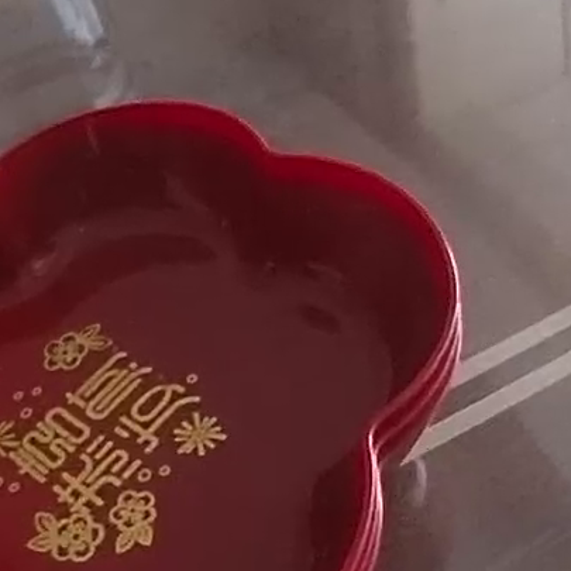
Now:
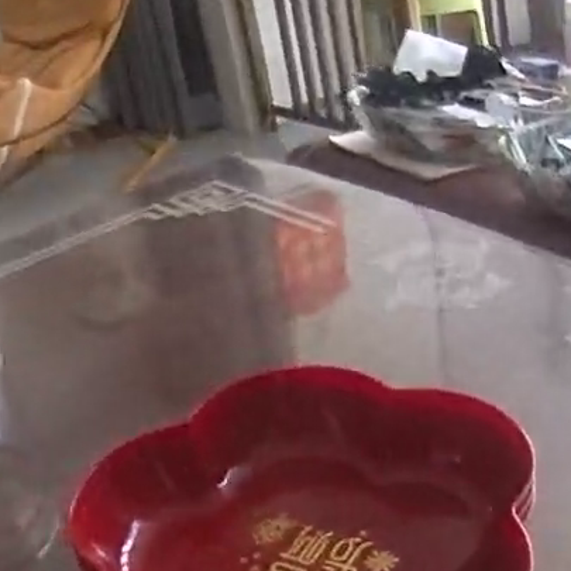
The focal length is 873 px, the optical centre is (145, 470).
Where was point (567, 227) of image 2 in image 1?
out of view
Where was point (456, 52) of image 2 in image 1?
out of view
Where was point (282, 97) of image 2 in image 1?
out of view
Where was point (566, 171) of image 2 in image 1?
out of view
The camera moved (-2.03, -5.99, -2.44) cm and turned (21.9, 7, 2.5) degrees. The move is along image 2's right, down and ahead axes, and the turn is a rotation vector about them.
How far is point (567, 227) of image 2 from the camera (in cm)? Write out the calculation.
Match in image 1: out of view, so can't triangulate
Depth by eye ≈ 68.4 cm
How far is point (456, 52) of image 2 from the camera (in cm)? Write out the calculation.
Match in image 1: out of view, so can't triangulate
Depth by eye ≈ 85.2 cm
